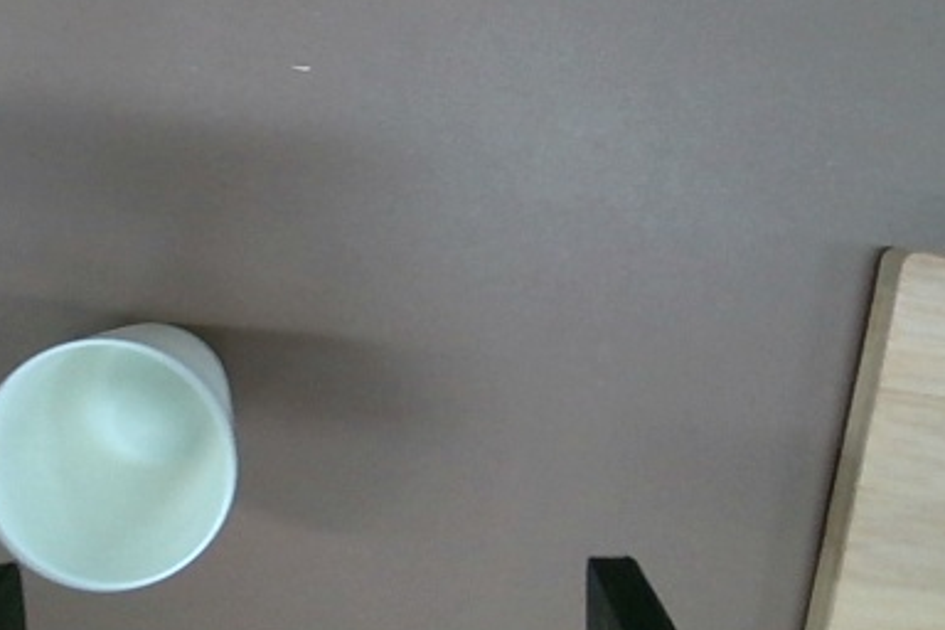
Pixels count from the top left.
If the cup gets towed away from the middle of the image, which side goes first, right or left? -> left
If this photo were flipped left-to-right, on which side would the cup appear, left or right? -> right
